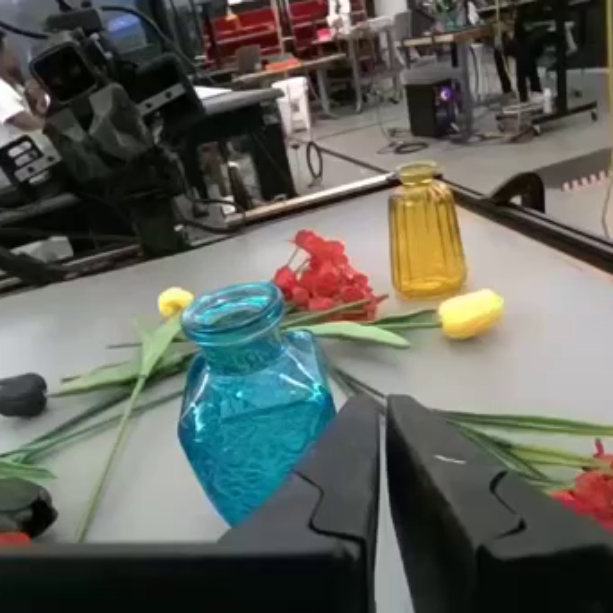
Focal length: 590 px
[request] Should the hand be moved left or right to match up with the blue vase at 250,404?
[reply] Left.
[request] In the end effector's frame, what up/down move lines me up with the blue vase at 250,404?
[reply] 61 mm down.
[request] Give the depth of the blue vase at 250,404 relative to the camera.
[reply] 246 mm.
